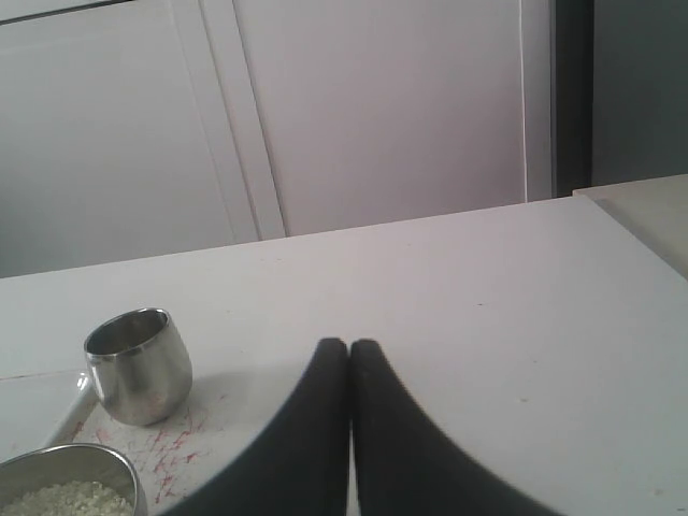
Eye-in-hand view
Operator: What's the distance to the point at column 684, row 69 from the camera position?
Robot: It's roughly 0.914 meters from the lens.
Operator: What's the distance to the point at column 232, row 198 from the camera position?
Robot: It's roughly 1.178 meters from the lens.
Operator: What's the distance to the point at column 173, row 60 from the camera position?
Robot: It's roughly 1.059 meters from the lens.
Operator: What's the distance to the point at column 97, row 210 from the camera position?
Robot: It's roughly 1.189 meters from the lens.
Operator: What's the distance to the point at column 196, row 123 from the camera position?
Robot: It's roughly 1.108 meters from the lens.
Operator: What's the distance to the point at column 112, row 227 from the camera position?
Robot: It's roughly 1.206 meters from the lens.
